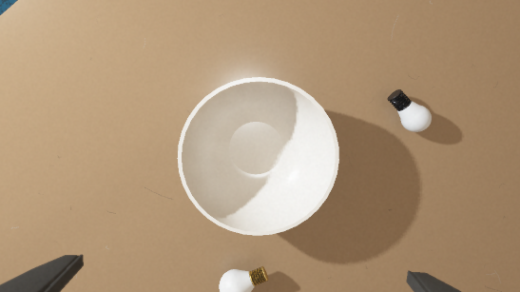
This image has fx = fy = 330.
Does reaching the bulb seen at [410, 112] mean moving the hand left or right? It's right for the bulb seen at [410, 112].
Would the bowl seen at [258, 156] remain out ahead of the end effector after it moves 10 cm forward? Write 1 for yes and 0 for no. 1
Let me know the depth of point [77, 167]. It's roughly 30.8 cm from the lens.
